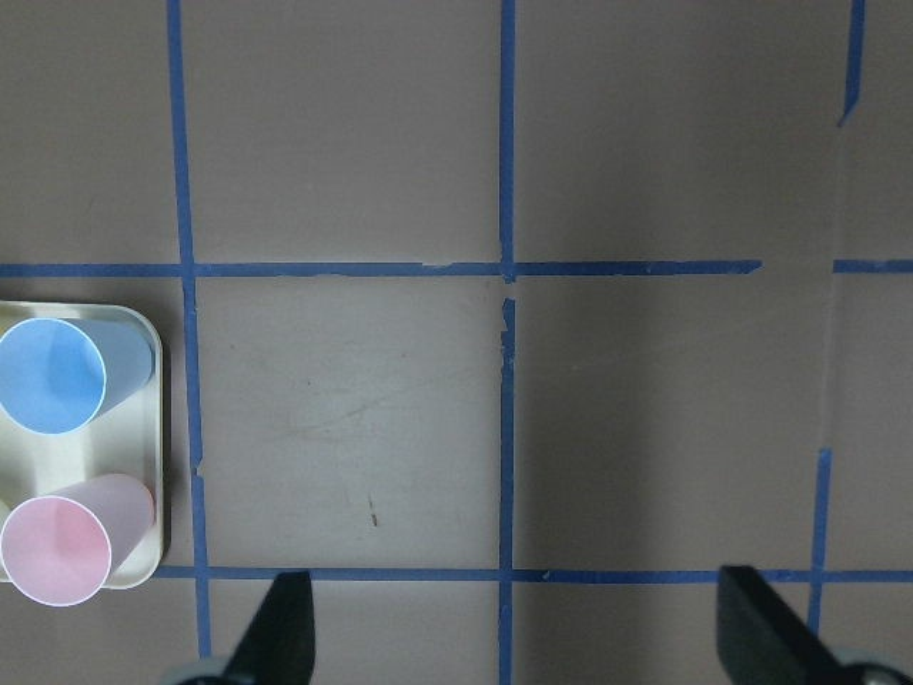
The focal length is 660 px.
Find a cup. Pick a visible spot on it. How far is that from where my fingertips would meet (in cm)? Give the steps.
Where the fingertips would meet: pixel (511, 582), depth ~ 16.0 cm
Cup: pixel (67, 538), depth ~ 48.9 cm
Forward = object depth - fingertip depth = 48.9 - 16.0 = 32.9 cm
Right of the fingertips ~ -30.3 cm
Down from the fingertips ~ 8.6 cm
Straight-line distance = sqrt(forward**2 + right**2 + down**2) = sqrt(32.9**2 + (-30.3)**2 + 8.6**2) = 45.5 cm
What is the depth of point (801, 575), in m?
0.513
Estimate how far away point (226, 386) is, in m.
0.510
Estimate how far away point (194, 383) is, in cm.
51.1
